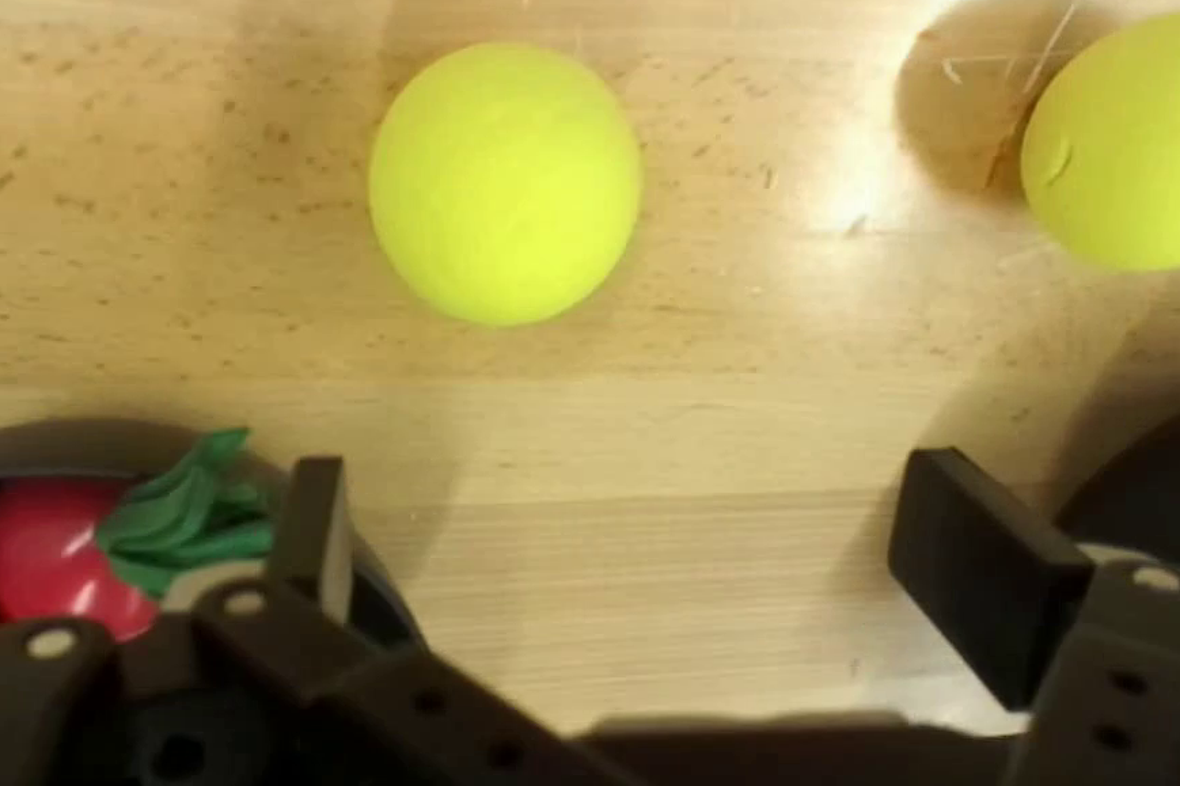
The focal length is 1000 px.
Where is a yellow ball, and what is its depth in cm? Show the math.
Pixel: (507, 159)
Opposite edges: (477, 322), (532, 47)
Size in pixels = √((532 - 477)² + (322 - 47)²) = 280 px
True size ≈ 5.7 cm
Distance = focal length · true size / size in pixels = 1000 · 5.7 / 280 = 20.4 cm
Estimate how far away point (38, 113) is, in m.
0.225
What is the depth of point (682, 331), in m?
0.270
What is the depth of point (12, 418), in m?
0.257
